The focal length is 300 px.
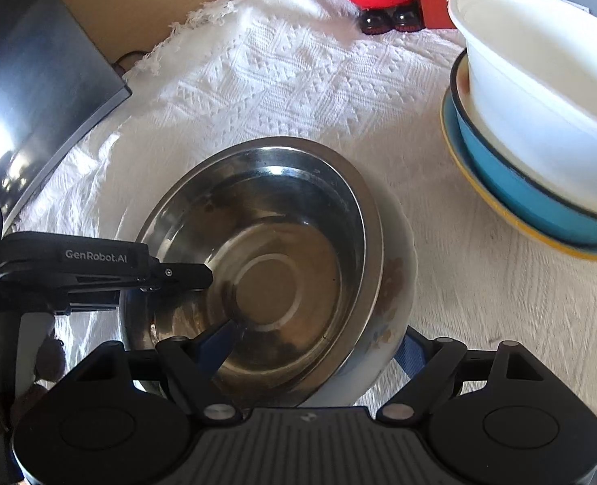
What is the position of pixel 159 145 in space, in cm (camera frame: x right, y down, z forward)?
(-17.3, -12.1, 33.2)

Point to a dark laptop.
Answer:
(30,99)

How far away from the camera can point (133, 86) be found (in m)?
0.339

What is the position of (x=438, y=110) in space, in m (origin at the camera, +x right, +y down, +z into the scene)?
(0.121, -0.116, 0.224)

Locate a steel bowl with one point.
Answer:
(264,257)

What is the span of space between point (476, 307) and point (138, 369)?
0.555 ft

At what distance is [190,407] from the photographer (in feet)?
0.186

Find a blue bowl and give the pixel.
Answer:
(527, 189)

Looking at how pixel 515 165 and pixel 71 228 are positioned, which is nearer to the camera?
pixel 515 165

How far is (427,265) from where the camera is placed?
0.172 m

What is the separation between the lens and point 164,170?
1.057 feet

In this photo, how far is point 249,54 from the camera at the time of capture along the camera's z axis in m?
0.333

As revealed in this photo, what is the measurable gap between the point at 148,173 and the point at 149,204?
4.8cm

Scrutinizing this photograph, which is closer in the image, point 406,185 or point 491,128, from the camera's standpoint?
point 491,128

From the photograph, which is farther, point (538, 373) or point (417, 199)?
point (417, 199)

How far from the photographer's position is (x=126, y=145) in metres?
0.322

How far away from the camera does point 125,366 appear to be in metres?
0.067

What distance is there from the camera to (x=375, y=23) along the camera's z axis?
30.5 centimetres

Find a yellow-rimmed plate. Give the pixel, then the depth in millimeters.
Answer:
(463, 149), 129 millimeters

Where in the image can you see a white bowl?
(549, 79)

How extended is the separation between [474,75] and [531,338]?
142mm
